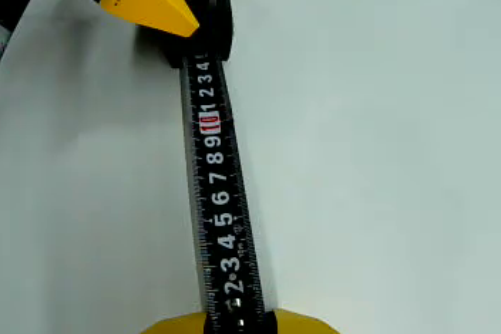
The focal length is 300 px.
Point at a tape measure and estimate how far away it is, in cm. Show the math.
Pixel: (227, 255)
Endpoints: (191, 201), (243, 192)
Span in pixels = √((243 − 191)² + (201 − 192)²) = 53 px
True span ≈ 2.2 cm
Distance = focal length × true span / span in pixels = 300 × 2.2 / 53 = 12.5 cm
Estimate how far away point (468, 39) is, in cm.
17.9
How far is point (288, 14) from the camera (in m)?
0.187
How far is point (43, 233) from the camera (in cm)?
14.1
